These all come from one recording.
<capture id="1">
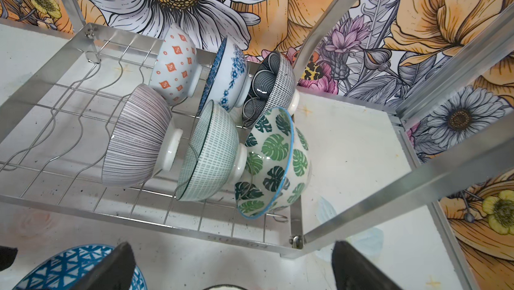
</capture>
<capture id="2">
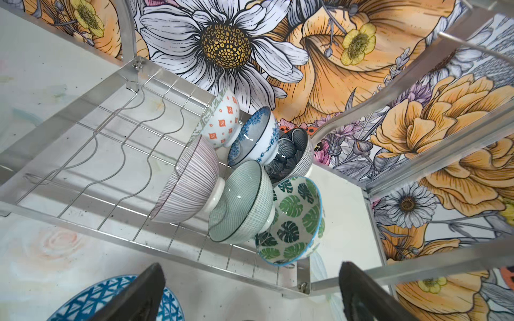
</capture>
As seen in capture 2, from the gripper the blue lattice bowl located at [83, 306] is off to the left.
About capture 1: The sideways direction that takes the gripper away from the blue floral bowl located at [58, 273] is right.
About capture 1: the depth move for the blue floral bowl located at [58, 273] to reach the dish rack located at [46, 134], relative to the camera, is farther
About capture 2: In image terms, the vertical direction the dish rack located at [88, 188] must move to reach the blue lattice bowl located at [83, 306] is down.
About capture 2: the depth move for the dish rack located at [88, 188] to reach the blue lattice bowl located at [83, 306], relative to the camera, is closer
